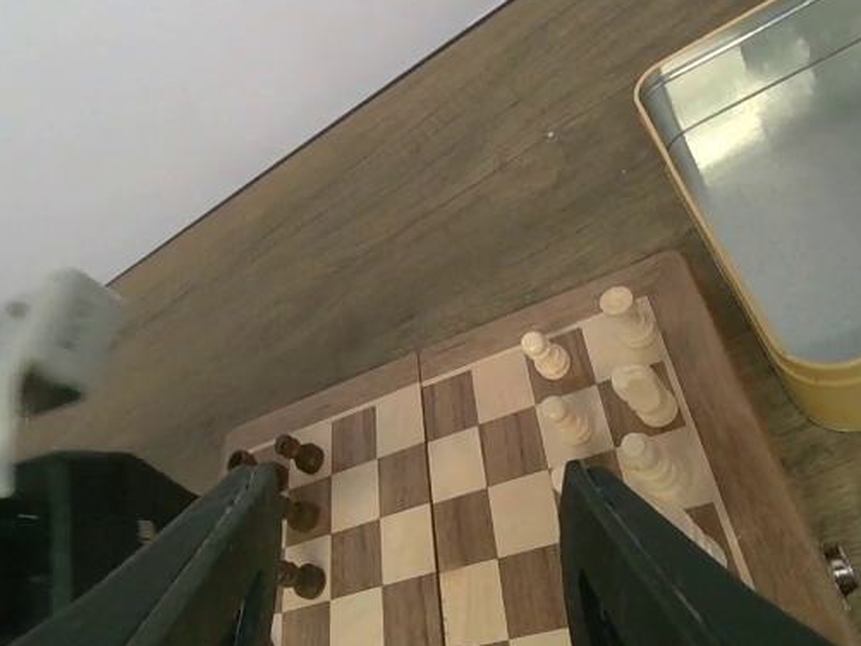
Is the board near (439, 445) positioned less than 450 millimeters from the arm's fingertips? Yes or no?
yes
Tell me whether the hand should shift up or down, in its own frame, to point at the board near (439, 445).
down
